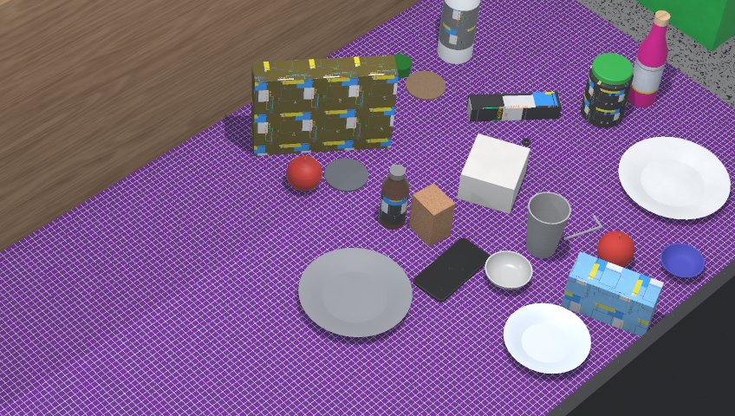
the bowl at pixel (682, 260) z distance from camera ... 308 cm
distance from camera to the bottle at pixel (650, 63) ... 327 cm
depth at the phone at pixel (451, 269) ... 302 cm
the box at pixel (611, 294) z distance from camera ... 291 cm
